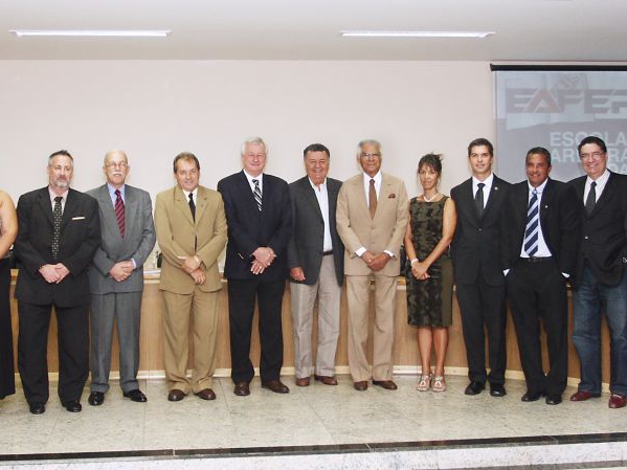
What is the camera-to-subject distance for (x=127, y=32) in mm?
6529

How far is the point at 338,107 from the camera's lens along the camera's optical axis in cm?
802

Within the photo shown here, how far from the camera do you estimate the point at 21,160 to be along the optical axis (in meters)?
7.67

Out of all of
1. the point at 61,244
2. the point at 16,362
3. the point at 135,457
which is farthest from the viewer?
the point at 16,362

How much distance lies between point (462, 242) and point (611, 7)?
184cm

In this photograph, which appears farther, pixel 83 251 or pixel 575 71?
pixel 575 71

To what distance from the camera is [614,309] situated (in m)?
5.73

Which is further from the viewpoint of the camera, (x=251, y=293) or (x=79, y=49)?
(x=79, y=49)

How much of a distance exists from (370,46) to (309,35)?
743mm

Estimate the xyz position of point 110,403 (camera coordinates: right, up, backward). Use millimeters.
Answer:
(-1348, -1118, -5819)

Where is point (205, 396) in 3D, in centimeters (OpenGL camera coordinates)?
(-73, -109, -594)

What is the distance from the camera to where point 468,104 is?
816 cm

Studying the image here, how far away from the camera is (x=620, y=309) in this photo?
5712 mm

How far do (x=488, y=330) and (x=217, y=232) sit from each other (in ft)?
6.52

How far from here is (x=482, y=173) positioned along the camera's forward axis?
237 inches

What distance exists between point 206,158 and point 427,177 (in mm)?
2481

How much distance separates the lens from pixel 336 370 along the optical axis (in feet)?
22.5

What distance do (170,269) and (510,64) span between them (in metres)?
3.98

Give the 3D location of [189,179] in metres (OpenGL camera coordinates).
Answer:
(-0.82, 0.37, -5.85)

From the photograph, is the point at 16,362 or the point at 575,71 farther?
the point at 575,71

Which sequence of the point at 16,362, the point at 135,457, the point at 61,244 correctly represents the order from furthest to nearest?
1. the point at 16,362
2. the point at 61,244
3. the point at 135,457

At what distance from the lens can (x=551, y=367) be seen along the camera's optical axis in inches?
232

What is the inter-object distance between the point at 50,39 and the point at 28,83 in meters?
1.09
